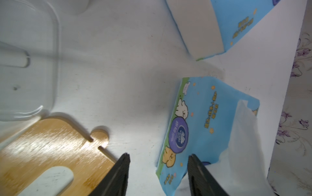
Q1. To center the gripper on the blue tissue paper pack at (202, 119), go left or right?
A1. Confirmed: right.

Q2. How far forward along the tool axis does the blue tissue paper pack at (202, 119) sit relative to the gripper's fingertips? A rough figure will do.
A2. About 3 centimeters.

